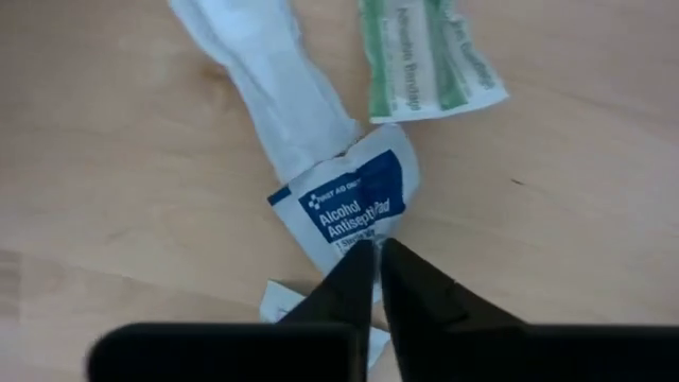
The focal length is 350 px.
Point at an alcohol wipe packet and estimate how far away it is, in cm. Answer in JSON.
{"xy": [341, 206], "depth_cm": 10.3}
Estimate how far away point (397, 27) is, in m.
0.089
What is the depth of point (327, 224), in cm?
10.6
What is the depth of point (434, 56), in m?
0.089
